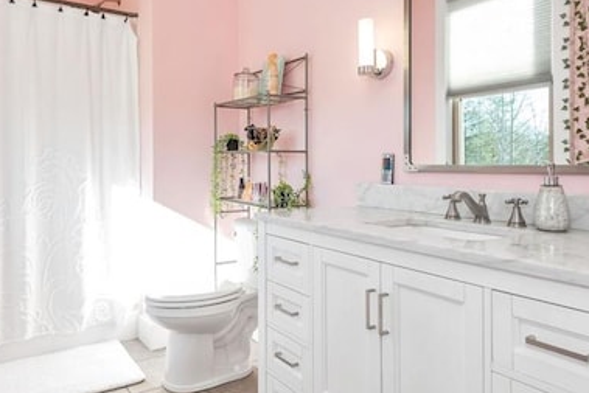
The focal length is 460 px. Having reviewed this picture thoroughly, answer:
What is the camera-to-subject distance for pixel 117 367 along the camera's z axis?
2401mm

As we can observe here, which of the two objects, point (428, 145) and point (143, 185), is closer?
point (428, 145)

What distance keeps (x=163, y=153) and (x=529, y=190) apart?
1870 mm

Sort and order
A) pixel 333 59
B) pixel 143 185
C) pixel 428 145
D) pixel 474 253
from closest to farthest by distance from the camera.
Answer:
pixel 474 253, pixel 428 145, pixel 333 59, pixel 143 185

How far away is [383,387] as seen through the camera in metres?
1.31

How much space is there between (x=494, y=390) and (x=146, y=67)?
238cm

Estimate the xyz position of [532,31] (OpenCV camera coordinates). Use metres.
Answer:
(0.76, -0.53, 1.54)

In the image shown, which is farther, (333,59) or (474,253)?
(333,59)

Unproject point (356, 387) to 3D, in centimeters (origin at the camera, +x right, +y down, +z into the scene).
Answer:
(17, 55, 139)

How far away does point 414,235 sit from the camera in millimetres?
1408

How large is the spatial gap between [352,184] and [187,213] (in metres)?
1.08

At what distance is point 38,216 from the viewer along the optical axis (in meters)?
2.41

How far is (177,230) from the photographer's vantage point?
272 cm

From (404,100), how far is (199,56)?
4.57 ft

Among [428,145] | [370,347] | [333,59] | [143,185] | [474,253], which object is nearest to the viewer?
[474,253]

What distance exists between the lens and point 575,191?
1.47 meters

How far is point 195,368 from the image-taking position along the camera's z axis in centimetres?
222

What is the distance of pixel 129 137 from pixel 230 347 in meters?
1.34

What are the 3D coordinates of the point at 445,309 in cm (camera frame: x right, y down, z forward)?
(35, 27, 115)

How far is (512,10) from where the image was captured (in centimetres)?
160

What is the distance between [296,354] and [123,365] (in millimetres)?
1278

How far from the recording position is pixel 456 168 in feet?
5.79

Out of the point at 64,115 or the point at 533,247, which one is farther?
the point at 64,115
